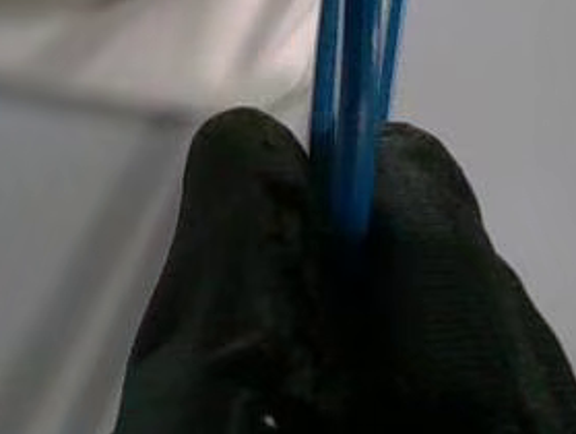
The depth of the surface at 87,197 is 13.2 centimeters.
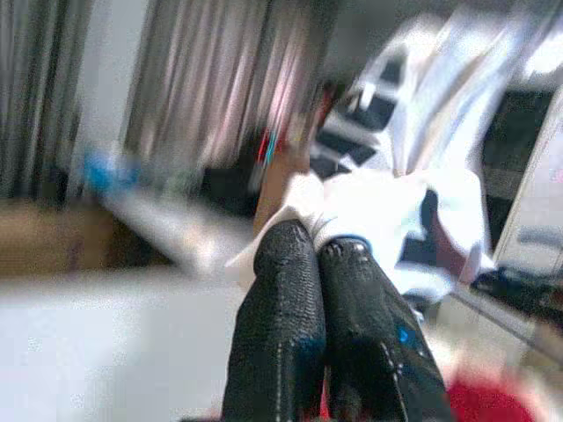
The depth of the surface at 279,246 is 7.6 centimeters.
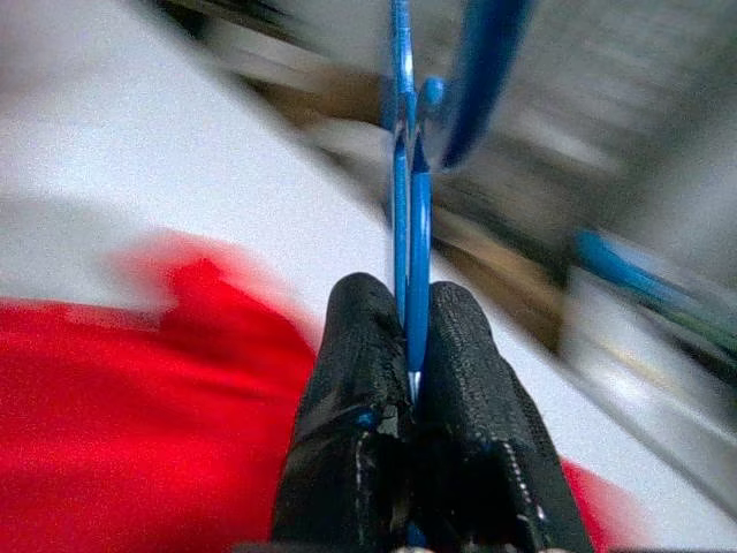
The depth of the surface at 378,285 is 8.6 centimeters.
